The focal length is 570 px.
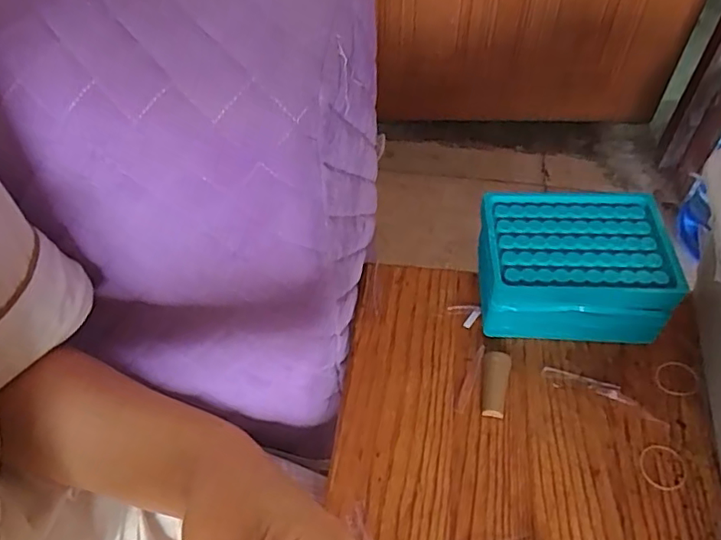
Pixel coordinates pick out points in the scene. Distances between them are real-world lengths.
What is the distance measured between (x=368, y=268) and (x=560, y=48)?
977 mm

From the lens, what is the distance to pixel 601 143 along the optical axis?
1.31m

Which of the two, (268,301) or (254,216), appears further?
(268,301)

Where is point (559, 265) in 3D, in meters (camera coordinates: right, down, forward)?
(0.142, -0.003, 0.406)

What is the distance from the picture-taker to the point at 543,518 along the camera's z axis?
37.2cm

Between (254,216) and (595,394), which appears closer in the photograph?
(254,216)

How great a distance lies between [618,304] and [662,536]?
0.495ft

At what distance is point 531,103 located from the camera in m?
1.36

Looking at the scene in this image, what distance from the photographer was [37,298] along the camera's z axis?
0.32 metres

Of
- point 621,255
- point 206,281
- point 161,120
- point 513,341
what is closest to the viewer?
point 161,120

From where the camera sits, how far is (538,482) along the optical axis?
0.39 metres

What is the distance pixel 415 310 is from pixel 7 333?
0.956 feet

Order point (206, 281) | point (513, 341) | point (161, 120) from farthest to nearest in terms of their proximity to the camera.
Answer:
point (513, 341)
point (206, 281)
point (161, 120)

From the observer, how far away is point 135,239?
0.35 metres

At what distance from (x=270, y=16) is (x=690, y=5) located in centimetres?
108.7

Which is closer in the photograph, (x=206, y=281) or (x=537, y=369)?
(x=206, y=281)

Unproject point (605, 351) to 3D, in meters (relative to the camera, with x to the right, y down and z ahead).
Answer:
(0.191, 0.063, 0.445)

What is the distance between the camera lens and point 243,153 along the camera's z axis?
299mm

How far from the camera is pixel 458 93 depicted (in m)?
1.38

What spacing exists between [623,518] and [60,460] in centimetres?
34.2

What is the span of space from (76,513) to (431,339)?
0.897ft

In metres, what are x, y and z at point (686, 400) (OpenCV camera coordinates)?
(0.239, 0.096, 0.418)

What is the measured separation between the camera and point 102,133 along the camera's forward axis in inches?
12.20
